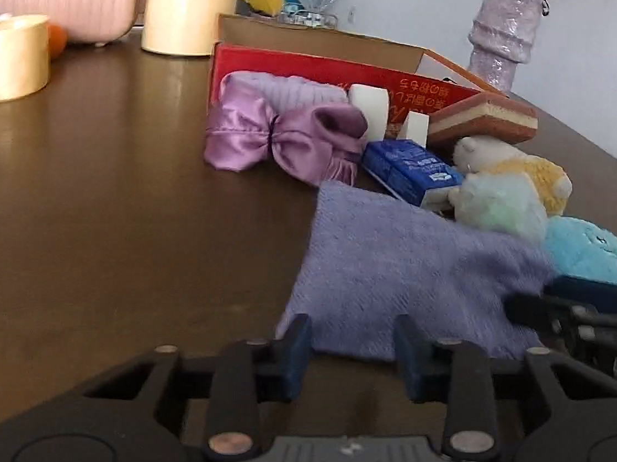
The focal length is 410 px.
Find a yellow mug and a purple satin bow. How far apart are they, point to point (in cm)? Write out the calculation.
Yellow mug: pixel (14, 65), depth ≈ 29.2 cm
Purple satin bow: pixel (317, 145), depth ≈ 28.0 cm
Offset across the image ≈ 34.0 cm
Depth offset = 29.2 − 28.0 = 1.2 cm
Distance = √(offset across the image² + depth offset²) = √(34.0² + 1.2²) = 34.0 cm
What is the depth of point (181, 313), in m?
0.176
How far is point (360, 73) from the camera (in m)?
0.376
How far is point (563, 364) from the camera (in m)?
0.083
